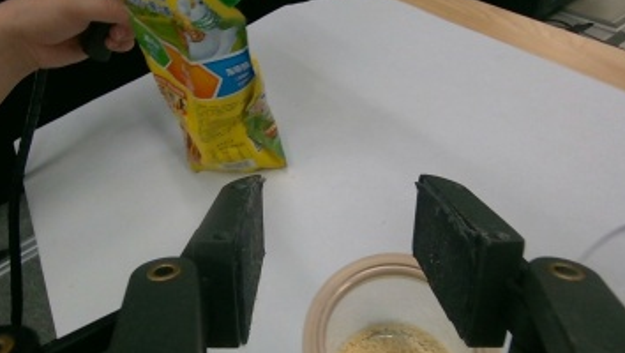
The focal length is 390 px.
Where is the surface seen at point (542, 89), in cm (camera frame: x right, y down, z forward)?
(22.0, -8.3, 36.8)

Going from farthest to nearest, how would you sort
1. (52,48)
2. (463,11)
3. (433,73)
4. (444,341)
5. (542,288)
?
(463,11), (433,73), (52,48), (444,341), (542,288)

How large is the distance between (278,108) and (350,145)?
3.96 inches

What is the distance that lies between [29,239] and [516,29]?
1.372 m

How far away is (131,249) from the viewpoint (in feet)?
1.070

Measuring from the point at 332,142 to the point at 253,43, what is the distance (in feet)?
0.741

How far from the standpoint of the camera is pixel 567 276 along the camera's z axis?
2.57 inches

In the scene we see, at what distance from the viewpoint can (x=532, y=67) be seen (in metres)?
0.391

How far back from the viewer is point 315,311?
171 mm

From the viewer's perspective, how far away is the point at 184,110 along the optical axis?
0.313m

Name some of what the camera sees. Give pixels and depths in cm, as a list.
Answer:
- jar (396, 337): 24.3 cm

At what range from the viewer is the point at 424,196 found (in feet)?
0.314

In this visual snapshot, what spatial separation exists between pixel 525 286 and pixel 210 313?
5.8cm

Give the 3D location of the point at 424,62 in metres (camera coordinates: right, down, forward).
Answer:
(0.123, -0.125, 0.425)

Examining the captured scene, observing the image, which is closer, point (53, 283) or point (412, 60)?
point (53, 283)

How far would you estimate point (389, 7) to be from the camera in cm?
51.5

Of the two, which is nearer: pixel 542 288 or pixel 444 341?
pixel 542 288

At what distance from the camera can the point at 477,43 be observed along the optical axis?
17.05 inches
